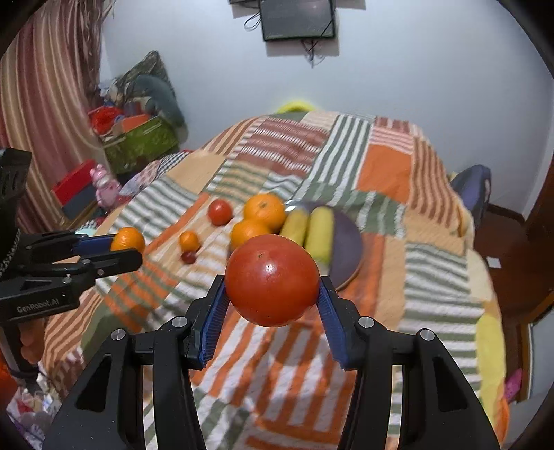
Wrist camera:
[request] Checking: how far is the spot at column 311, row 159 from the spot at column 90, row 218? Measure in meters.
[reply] 1.003 m
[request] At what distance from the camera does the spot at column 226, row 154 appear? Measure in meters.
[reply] 0.491 m
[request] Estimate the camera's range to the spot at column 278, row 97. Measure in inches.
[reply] 44.8 in
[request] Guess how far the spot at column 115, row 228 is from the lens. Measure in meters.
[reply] 0.352 m
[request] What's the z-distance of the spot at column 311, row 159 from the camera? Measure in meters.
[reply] 0.464 m
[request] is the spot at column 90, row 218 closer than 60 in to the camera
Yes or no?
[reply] yes
